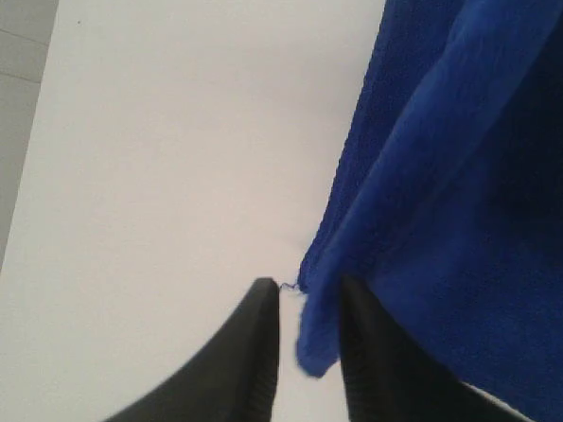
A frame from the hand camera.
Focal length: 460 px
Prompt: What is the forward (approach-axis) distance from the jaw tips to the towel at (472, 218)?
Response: Approximately 6.6 centimeters

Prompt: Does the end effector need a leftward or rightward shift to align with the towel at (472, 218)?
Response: Right

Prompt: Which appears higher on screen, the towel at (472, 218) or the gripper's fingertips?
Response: The towel at (472, 218)

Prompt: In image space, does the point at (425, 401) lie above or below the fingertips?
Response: Below

